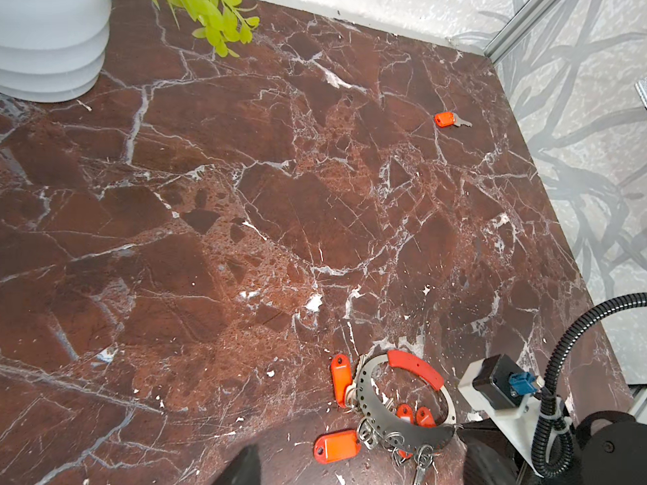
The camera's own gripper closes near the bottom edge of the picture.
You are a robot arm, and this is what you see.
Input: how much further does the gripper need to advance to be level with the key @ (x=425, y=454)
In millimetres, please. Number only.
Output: 176
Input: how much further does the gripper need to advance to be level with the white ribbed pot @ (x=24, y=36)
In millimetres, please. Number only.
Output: 191
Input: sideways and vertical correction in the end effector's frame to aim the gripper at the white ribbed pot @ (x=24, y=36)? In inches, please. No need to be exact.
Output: left 8, then up 5
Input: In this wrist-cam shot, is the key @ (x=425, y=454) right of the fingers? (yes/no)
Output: Yes
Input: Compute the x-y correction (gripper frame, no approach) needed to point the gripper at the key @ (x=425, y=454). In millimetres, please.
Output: right 70, then down 232
